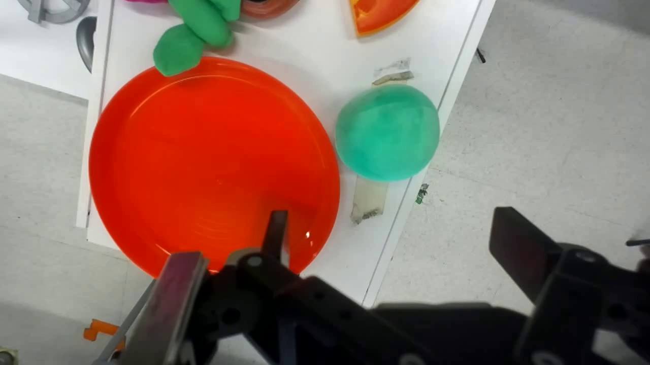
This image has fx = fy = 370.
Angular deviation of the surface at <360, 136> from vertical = 59 degrees
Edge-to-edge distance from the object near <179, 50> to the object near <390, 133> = 3.8 inches
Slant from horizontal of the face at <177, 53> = 26 degrees
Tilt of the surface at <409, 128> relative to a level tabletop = 11 degrees
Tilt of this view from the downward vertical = 16 degrees
